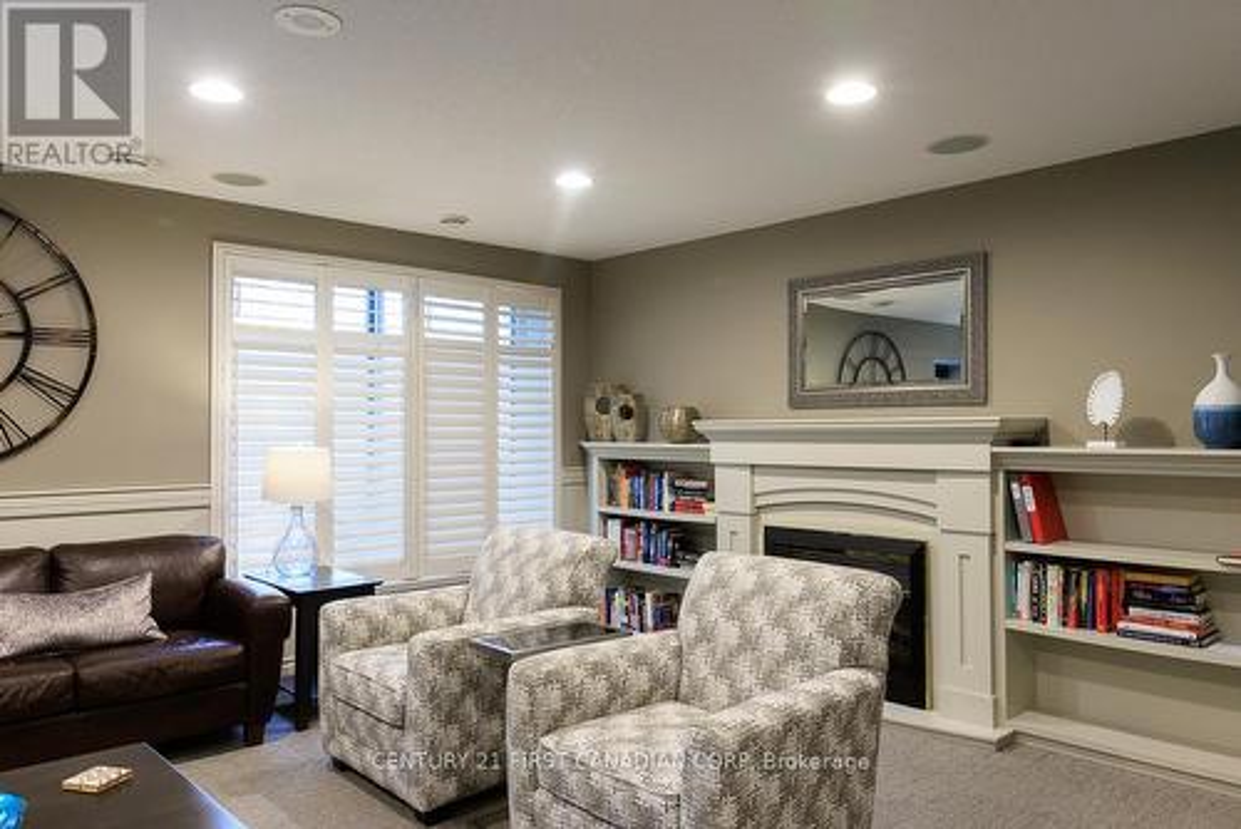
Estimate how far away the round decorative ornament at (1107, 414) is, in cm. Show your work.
Endpoints: (1106, 370), (1103, 449)
Actual size ≈ 32.4 cm
Size in pixels = √((1106 − 1103)² + (449 − 370)²) = 79 px
Focal length ≈ 870 px
Distance = focal length × actual size ÷ size in pixels = 870 × 32.4 ÷ 79 = 356.8 cm
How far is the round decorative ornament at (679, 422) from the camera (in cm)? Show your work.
Endpoints: (658, 417), (700, 417)
Actual size ≈ 25.8 cm
Size in pixels = 700 − 658 = 42 px
Distance = focal length × actual size ÷ size in pixels = 870 × 25.8 ÷ 42 = 534.4 cm
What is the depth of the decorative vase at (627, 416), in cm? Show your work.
Endpoints: (629, 391), (629, 442)
Actual size ≈ 33.0 cm
Size in pixels = 442 − 391 = 51 px
Distance = focal length × actual size ÷ size in pixels = 870 × 33.0 ÷ 51 = 562.9 cm
